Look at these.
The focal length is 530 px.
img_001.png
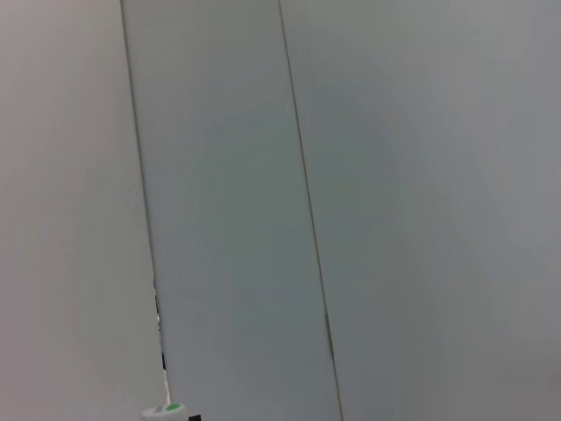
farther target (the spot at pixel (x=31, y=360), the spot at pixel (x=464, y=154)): The spot at pixel (x=31, y=360).
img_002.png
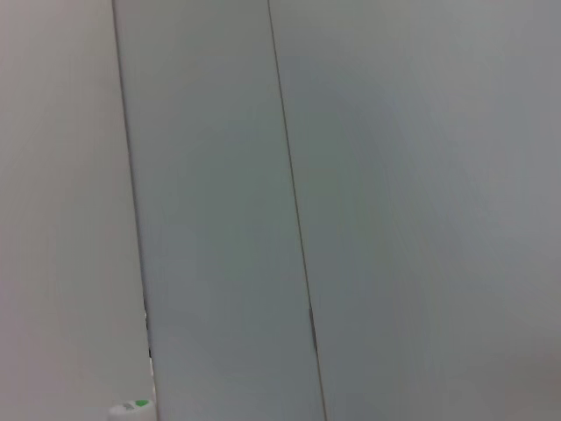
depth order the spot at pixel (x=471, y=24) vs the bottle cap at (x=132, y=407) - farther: The spot at pixel (x=471, y=24).
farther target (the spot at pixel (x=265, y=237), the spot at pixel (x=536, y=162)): The spot at pixel (x=265, y=237).
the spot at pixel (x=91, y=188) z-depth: 86 cm.
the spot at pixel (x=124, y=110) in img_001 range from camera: 90 cm.
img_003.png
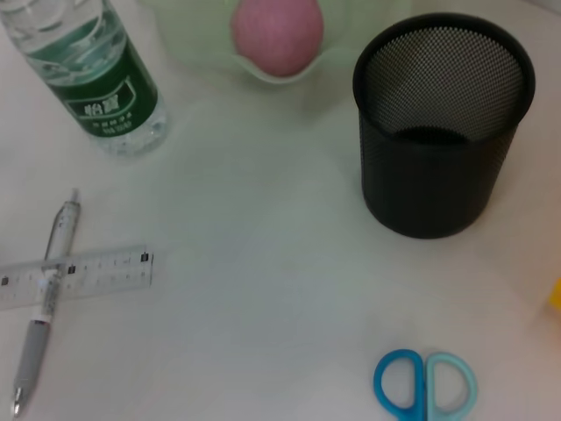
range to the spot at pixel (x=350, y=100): 38 cm.
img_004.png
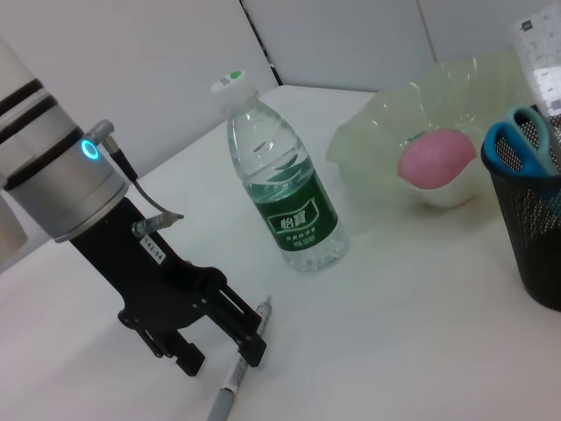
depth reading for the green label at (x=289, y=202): 42 cm.
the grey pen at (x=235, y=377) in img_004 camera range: 39 cm.
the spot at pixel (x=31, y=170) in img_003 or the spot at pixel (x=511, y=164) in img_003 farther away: The spot at pixel (x=31, y=170) in img_003.
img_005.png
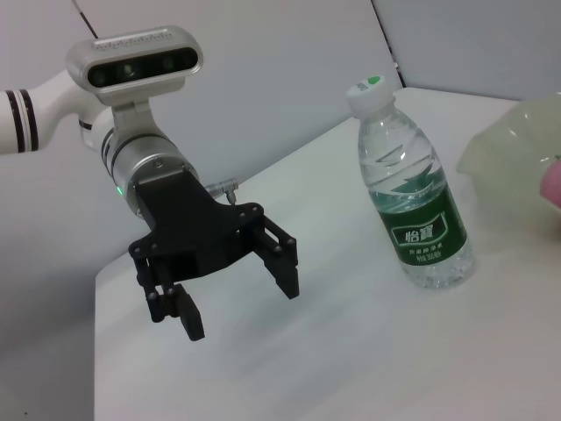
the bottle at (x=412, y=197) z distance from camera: 40 cm.
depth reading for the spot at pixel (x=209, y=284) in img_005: 63 cm.
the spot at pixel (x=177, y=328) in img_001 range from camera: 84 cm.
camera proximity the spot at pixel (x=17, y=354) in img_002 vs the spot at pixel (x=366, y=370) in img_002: The spot at pixel (x=366, y=370) in img_002.
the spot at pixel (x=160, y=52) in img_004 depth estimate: 84 cm.
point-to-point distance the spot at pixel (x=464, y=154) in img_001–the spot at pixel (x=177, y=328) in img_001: 56 cm.
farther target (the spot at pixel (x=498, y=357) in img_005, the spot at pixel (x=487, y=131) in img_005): The spot at pixel (x=487, y=131) in img_005.
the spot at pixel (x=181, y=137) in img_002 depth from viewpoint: 79 cm.
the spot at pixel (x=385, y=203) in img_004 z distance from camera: 50 cm.
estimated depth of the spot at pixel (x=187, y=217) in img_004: 67 cm.
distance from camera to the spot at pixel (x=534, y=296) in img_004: 34 cm.
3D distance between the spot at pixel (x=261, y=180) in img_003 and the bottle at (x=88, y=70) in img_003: 13 cm.
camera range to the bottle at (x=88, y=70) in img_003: 31 cm.
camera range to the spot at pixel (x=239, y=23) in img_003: 36 cm.
